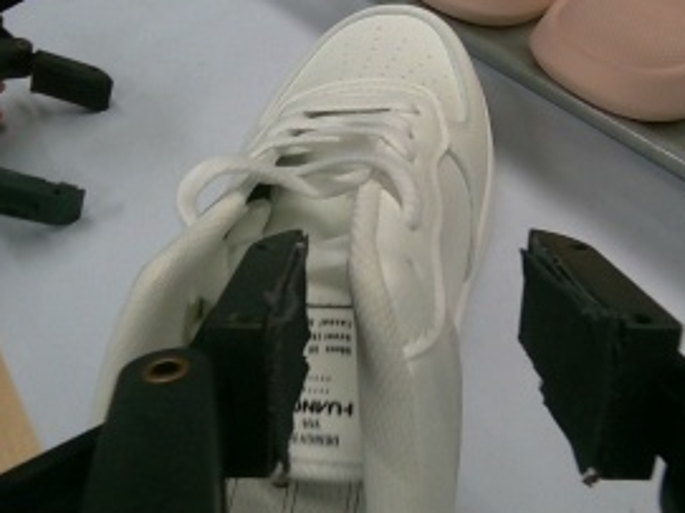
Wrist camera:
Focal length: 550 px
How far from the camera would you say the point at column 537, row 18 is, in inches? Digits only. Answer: 11.2
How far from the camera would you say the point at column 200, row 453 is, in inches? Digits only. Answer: 2.3
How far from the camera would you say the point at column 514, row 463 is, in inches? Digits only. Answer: 7.0
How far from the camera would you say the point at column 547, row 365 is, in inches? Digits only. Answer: 3.5
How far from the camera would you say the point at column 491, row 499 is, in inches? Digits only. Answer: 6.8
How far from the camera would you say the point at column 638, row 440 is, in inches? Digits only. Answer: 2.9
